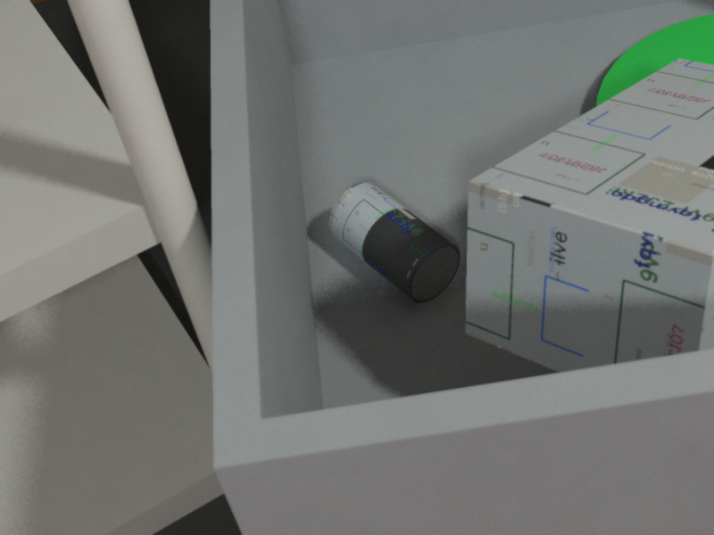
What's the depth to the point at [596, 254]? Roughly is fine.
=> Somewhere near 357 millimeters.
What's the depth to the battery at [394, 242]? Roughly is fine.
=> Somewhere near 497 millimeters.
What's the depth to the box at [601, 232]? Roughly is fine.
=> Somewhere near 352 millimeters.
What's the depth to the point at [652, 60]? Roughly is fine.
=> Somewhere near 591 millimeters.
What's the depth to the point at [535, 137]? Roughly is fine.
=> Somewhere near 578 millimeters.
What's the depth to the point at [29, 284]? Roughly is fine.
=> Somewhere near 334 millimeters.
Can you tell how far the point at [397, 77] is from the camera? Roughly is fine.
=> 629 millimeters, roughly.
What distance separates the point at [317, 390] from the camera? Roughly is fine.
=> 460 millimeters, roughly.
